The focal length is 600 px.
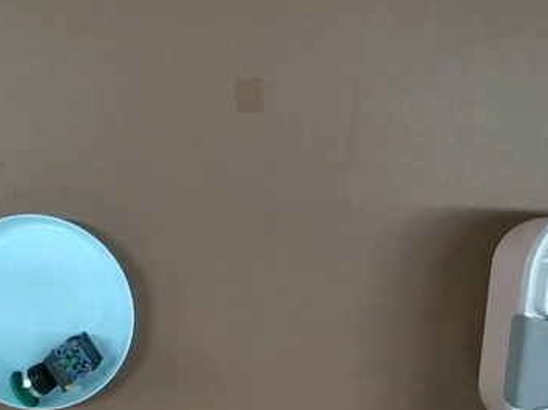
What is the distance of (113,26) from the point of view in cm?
54.5

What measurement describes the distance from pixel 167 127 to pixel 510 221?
1.063ft

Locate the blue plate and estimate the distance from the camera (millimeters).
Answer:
[23,284], 546 millimeters

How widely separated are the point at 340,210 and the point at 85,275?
24.4 centimetres

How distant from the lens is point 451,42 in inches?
21.72

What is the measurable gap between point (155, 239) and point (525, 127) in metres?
0.350

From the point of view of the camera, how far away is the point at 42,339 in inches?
21.59

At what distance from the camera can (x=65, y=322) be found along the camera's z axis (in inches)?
21.61

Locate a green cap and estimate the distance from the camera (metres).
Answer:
[62,366], 0.522 metres

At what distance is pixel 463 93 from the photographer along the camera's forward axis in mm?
553

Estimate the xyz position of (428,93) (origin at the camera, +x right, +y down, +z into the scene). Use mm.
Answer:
(137, -98, 553)

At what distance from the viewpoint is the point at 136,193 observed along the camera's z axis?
1.802 ft

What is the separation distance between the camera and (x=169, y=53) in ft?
1.792

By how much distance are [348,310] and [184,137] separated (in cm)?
21.9

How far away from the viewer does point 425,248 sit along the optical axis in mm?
557

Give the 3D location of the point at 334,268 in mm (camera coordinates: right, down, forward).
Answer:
(55, 60, 555)
